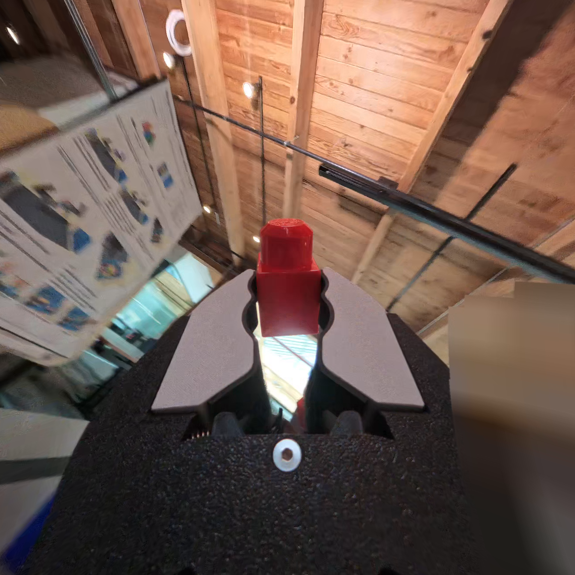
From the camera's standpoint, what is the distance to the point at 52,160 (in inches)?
11.81

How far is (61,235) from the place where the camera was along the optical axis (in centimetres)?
33.6

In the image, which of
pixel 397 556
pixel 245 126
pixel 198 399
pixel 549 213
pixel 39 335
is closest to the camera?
pixel 397 556

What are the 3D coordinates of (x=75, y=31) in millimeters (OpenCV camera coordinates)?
(-3323, -4019, 3789)

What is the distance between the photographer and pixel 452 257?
2.595 m

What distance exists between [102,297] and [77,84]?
5257 mm

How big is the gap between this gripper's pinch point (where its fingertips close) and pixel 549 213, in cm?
273.1

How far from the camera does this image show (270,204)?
12.454 ft

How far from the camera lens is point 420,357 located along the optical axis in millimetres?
76

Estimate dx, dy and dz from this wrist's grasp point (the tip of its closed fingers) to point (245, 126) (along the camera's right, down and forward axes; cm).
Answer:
(-44.2, -169.2, 240.4)

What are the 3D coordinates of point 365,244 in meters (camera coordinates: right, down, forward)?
(1.031, -0.564, 3.187)

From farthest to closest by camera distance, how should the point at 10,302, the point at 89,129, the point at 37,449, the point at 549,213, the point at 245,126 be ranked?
1. the point at 245,126
2. the point at 549,213
3. the point at 37,449
4. the point at 89,129
5. the point at 10,302

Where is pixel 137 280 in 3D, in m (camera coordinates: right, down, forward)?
(-0.310, -0.014, 0.497)

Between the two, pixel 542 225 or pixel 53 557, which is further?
pixel 542 225

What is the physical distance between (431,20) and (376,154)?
2.948 ft

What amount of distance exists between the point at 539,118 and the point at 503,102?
9.79 inches

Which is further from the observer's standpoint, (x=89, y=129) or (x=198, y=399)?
(x=89, y=129)

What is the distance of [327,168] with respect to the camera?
2.339m

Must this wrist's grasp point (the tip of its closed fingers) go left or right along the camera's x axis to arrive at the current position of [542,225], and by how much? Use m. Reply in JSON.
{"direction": "right", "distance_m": 2.057}

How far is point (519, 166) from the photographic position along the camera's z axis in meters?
1.807

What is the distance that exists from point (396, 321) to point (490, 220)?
277.9 centimetres

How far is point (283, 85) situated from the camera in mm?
2467

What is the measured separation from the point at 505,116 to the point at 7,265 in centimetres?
259.5

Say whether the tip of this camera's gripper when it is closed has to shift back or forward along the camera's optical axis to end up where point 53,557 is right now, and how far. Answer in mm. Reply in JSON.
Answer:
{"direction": "back", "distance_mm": 104}

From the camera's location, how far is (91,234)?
1.231ft

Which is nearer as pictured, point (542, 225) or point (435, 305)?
point (542, 225)

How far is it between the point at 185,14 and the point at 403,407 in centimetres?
354.0
